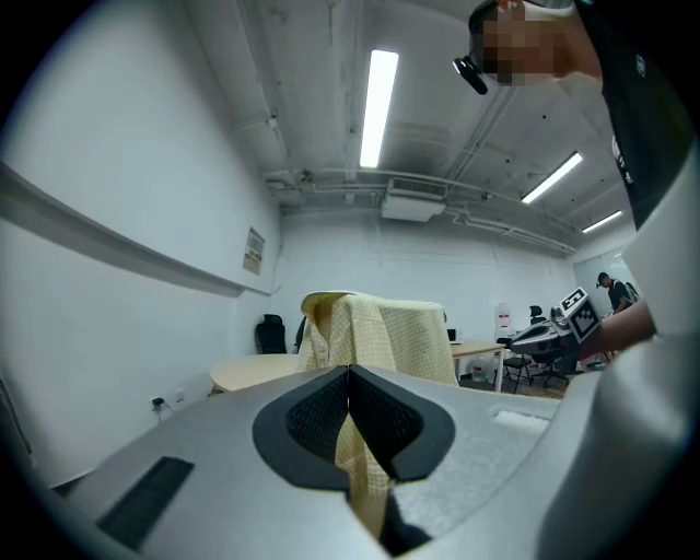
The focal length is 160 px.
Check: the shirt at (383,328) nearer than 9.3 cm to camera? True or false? false
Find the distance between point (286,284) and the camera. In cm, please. 267.9 cm
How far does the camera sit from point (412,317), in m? 0.277 m
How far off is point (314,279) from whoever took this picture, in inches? 107.3 in
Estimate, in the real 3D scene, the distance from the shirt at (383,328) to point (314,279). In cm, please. 258.5 cm
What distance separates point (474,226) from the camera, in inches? 121.4 in
